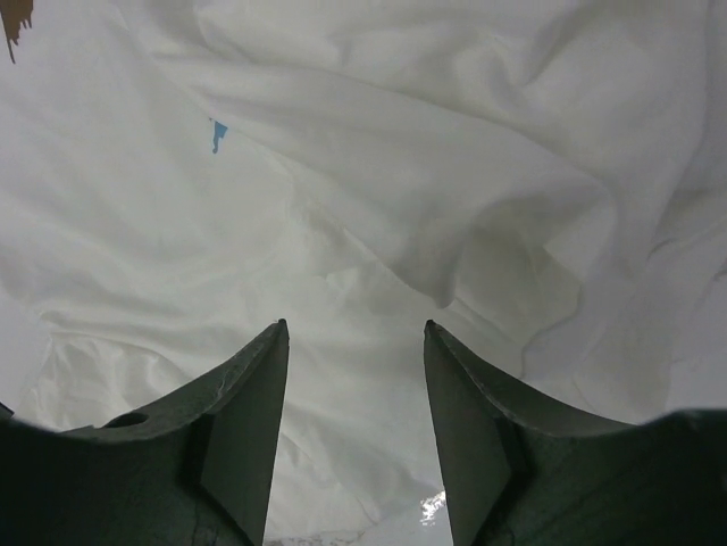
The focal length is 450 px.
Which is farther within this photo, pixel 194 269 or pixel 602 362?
pixel 194 269

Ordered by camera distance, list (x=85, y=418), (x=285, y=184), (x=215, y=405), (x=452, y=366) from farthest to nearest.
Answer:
(x=85, y=418)
(x=285, y=184)
(x=452, y=366)
(x=215, y=405)

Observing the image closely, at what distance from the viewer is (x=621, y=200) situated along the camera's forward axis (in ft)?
0.425

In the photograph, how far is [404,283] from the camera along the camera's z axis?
0.165 m

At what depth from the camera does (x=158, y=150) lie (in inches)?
6.93

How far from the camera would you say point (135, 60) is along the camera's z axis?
0.165 metres

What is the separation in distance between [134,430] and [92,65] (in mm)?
164

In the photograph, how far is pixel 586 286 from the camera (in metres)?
0.142

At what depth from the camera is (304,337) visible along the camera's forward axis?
0.187 metres

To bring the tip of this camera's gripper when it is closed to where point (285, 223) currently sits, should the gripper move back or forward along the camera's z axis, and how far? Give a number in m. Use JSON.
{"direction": "forward", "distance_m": 0.023}

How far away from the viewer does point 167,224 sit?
0.188 meters

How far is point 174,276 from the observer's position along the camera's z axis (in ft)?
0.645

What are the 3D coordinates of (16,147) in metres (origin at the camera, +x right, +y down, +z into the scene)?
(-0.154, -0.056, 0.195)

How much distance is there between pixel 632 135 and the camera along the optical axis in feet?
0.408

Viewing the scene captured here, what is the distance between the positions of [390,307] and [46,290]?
180mm

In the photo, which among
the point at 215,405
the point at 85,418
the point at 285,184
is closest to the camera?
the point at 215,405

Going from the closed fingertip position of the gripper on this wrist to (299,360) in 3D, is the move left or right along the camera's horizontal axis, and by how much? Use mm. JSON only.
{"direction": "left", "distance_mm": 25}

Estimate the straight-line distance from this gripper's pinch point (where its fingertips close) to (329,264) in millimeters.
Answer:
35

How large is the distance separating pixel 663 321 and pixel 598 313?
0.86 inches

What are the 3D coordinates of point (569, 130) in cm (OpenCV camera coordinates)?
(6.2, -4.3, 13.1)

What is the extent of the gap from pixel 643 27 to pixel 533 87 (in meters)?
0.031

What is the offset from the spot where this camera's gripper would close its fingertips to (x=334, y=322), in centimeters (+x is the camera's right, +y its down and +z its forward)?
(-0.9, -0.1, 3.1)

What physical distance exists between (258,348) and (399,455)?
4.08 inches

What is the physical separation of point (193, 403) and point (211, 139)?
11.6 centimetres

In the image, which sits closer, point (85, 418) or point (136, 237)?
point (136, 237)

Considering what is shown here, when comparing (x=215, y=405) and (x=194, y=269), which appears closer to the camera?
(x=215, y=405)

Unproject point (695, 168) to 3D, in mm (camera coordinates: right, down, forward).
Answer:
(95, -30, 125)
